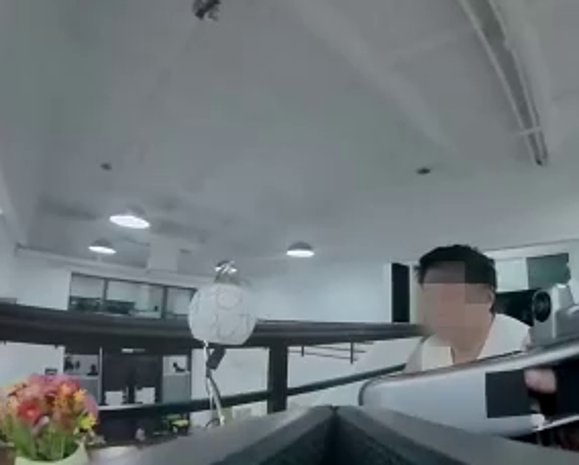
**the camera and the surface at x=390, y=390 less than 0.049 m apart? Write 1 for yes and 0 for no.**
0

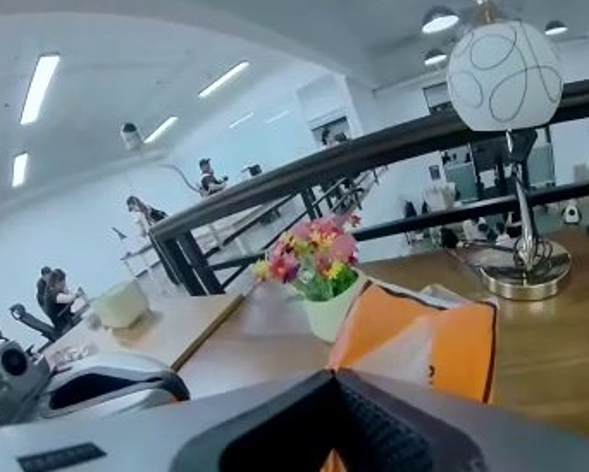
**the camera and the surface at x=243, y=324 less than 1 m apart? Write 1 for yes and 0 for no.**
1

